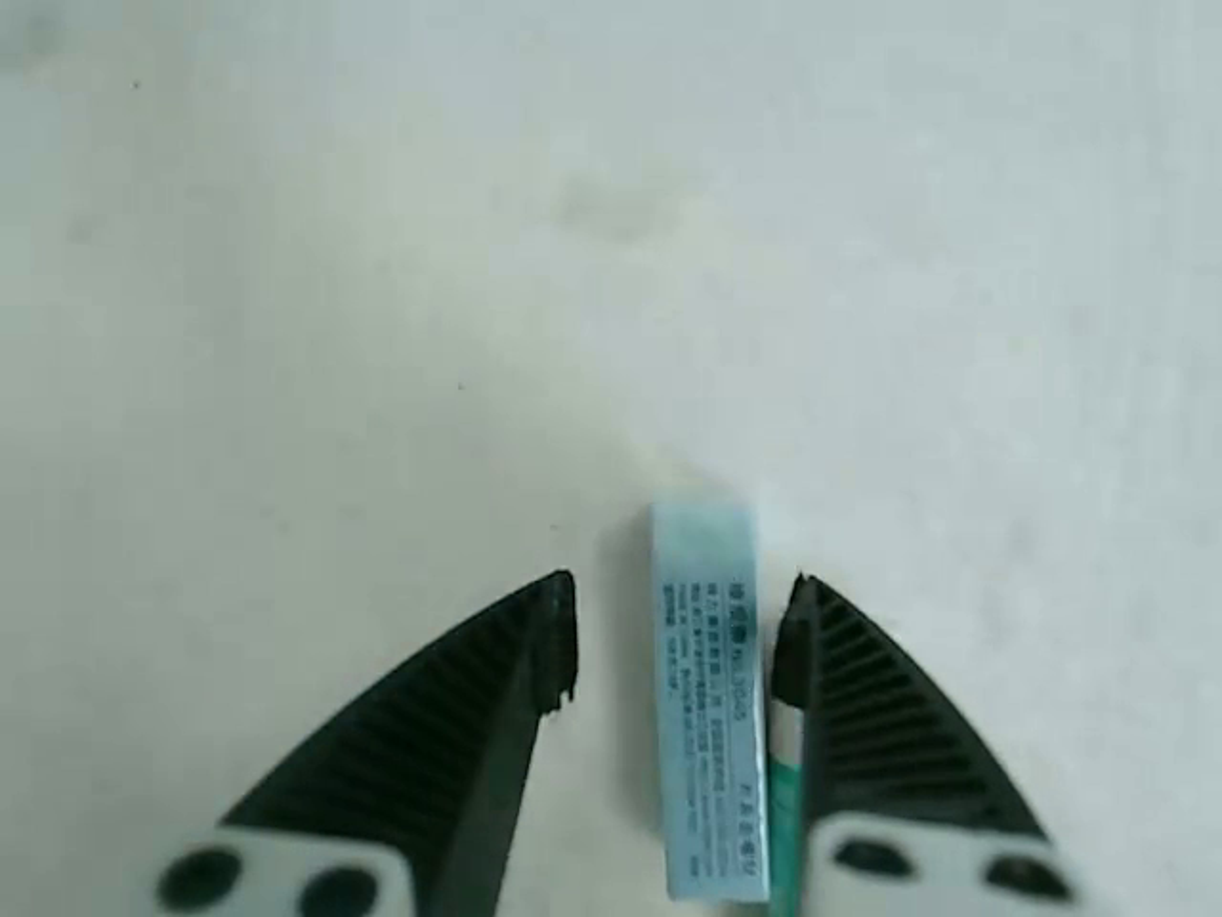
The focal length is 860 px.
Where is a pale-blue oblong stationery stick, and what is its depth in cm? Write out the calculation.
Location: (703, 707)
Endpoints: (658, 705), (763, 700)
Size in the image = sqrt((763 - 658)**2 + (705 - 700)**2) = 105 px
Physical size ~ 1.6 cm
Distance from the camera = focal length * physical size / size in the image = 860 * 1.6 / 105 = 13.1 cm
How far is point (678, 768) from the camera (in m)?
0.13
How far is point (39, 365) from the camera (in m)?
0.14
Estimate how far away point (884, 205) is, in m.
0.14
